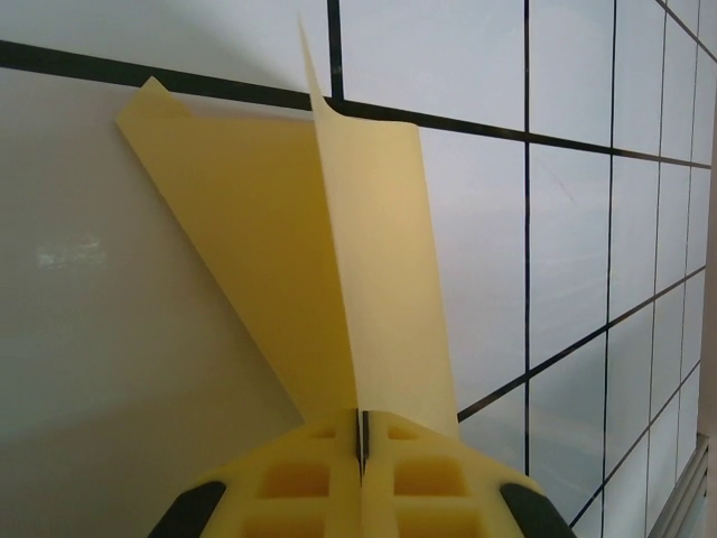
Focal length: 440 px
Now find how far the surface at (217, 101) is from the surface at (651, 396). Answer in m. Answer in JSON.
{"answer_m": 0.380}

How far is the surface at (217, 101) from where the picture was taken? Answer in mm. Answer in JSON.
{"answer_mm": 89}

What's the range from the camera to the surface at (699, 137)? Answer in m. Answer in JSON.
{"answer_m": 0.396}

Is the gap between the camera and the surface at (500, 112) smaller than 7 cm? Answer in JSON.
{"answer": false}

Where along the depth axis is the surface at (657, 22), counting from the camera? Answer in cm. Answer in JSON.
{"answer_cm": 28.8}

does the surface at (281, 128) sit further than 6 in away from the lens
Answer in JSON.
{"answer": false}

